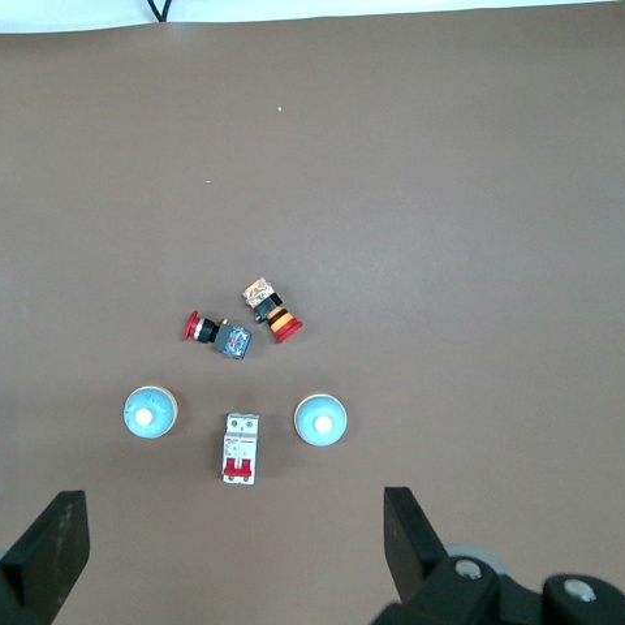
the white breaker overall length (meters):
0.077
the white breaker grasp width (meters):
0.035
